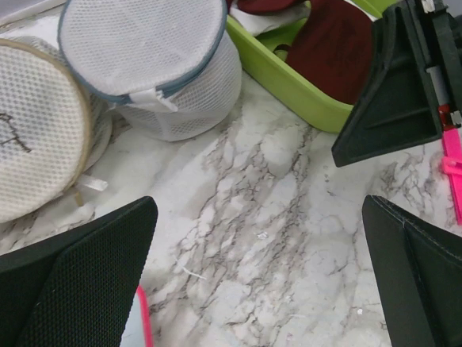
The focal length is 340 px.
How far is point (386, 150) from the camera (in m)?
0.26
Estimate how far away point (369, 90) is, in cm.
25.1
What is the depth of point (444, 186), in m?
0.45
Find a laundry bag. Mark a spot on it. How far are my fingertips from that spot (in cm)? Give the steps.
Where the fingertips would meet: at (258, 203), depth ≈ 14.9 cm
Laundry bag: at (150, 45), depth ≈ 32.0 cm
Forward = object depth - fingertip depth = 32.0 - 14.9 = 17.1 cm
Right of the fingertips ≈ -11.0 cm
Down from the fingertips ≈ -12.6 cm
Total distance = sqrt(forward^2 + right^2 + down^2) = sqrt(17.1^2 + (-11.0)^2 + (-12.6)^2) = 23.9 cm
